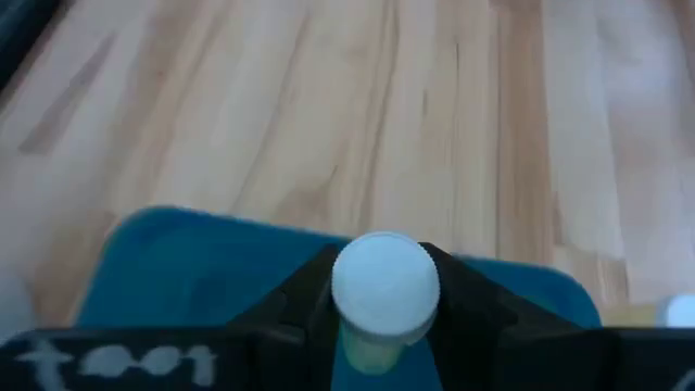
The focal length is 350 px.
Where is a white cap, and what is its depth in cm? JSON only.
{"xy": [384, 286], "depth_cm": 8.1}
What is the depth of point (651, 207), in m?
0.22
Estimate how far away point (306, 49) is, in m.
0.25
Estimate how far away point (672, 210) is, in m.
0.22
